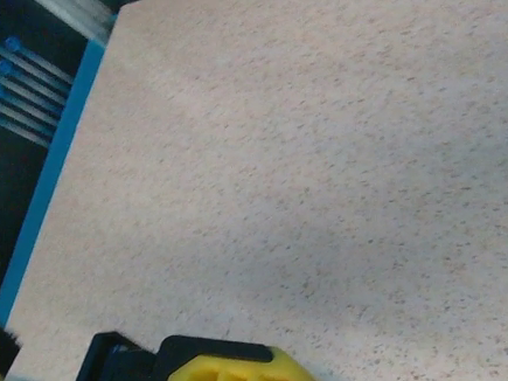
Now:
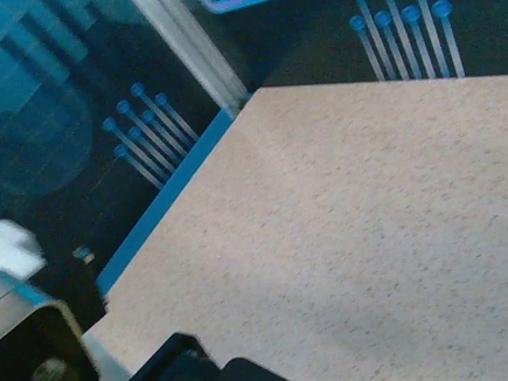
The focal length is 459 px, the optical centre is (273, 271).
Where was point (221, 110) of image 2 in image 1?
[89, 41]
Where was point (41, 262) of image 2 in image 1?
moved
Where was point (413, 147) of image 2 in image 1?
[296, 34]
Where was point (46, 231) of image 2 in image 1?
out of view
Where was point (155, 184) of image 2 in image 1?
[41, 143]
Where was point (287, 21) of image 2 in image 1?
out of view
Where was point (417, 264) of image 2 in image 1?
[323, 163]
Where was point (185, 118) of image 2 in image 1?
[50, 60]
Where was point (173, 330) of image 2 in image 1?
[99, 295]
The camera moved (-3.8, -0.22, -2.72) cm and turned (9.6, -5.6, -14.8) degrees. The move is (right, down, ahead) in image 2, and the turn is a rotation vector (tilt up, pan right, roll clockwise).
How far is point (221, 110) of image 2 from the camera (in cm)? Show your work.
Same point in image 1: (89, 41)
Lens distortion: small
Without the rotation = (89, 41) rotated by (-9.6, 5.6, 14.8) degrees = (198, 105)
Disparity in x = 198 − 221 = -23 px
Pixels from centre = 198 − 273 = -75 px
Depth = (focal length × move right − pixels from centre × move ahead) ÷ disparity = (459 × (-3.8) − (-75) × (-2.72)) ÷ (-23) = (-1744.2 − 204) ÷ (-23) = -1948.2 ÷ (-23) = 84.7 cm
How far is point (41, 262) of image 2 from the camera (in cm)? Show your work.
Same point in image 1: it moved, so can't triangulate
Depth ≈ 12.8 cm
